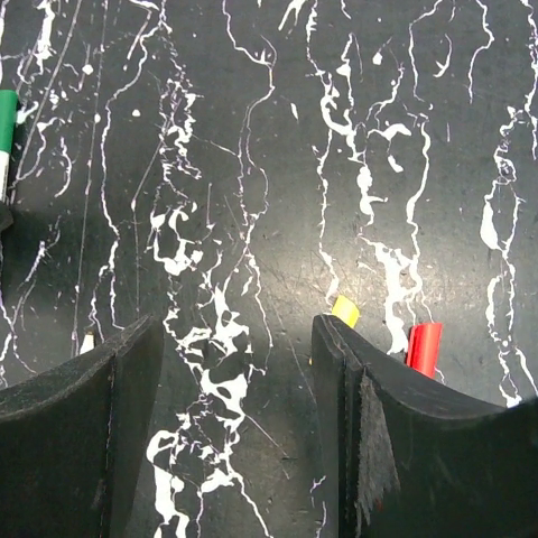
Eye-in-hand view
**If each object's y is its pixel distance from the top edge of the image, which is farther from zero, the green cap @ x=7, y=100 or the red cap @ x=425, y=335?**
The red cap

**If the two vertical halves of the frame changed places, would the green cap @ x=7, y=100 be found to the left of the centre line?**
No

**False or true: from the camera, it is false that the red cap @ x=425, y=335 is right of the green cap @ x=7, y=100?**
False

**To close the sideways distance to the yellow cap @ x=345, y=308, should the arm shift right or left as seen by the wrist camera?**
Right

**Does dragging the red cap @ x=425, y=335 rightward take it away from the middle of the image?**
Yes

